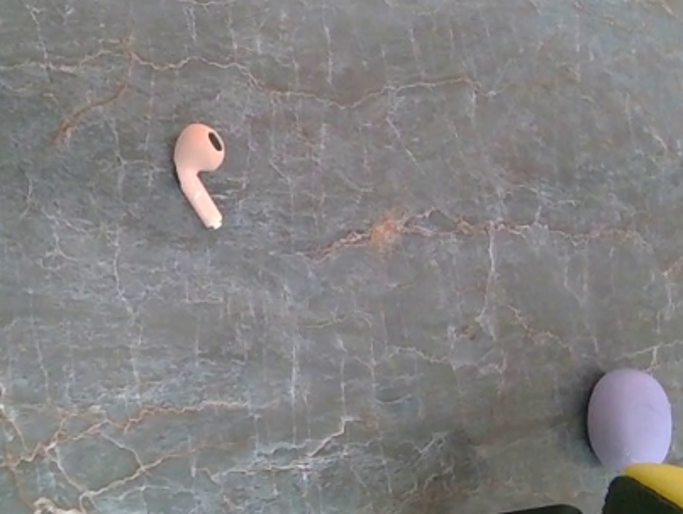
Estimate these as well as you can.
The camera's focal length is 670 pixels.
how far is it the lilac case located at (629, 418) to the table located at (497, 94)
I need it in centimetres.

15.8

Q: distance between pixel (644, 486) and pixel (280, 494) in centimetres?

15.2

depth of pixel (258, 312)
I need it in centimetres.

22.1

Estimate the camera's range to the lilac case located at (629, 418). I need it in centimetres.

31.6

